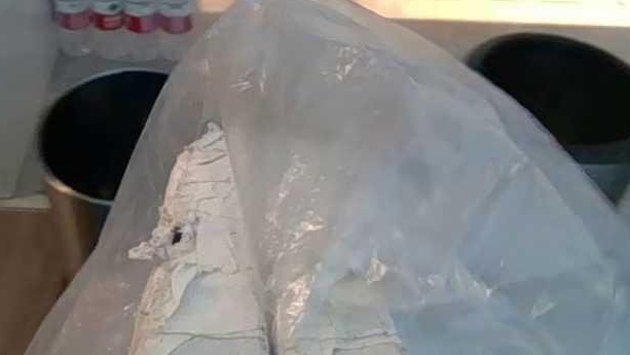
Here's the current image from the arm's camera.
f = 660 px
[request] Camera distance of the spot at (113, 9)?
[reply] 112.6 cm
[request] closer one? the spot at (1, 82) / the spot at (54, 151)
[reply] The spot at (54, 151)
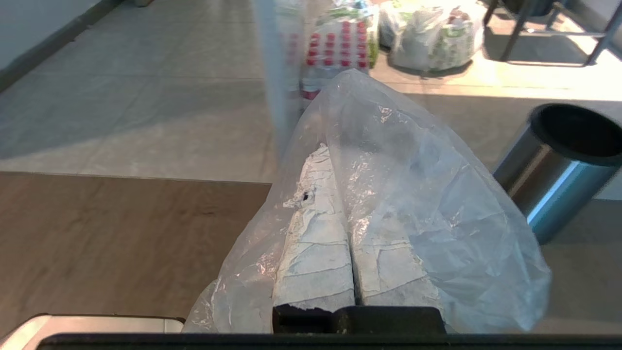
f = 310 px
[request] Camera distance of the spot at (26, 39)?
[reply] 146.2 cm
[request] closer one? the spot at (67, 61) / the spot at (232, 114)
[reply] The spot at (232, 114)
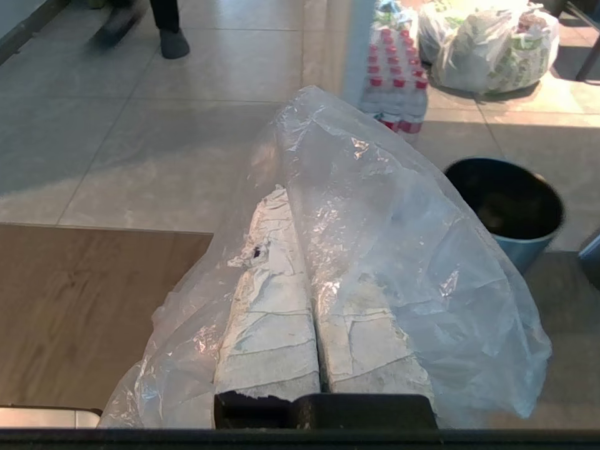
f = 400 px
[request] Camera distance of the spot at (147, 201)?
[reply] 104.5 cm
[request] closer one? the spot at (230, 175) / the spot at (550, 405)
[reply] The spot at (550, 405)
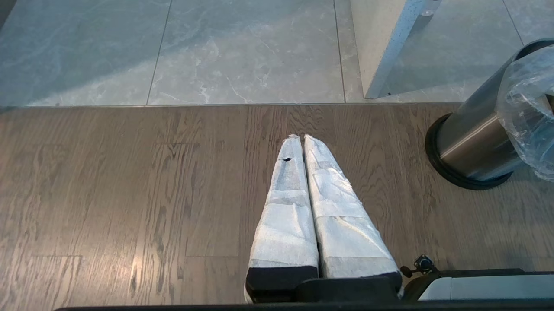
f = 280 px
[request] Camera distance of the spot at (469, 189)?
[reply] 73.3 cm
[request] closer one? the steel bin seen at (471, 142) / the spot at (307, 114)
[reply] The steel bin seen at (471, 142)
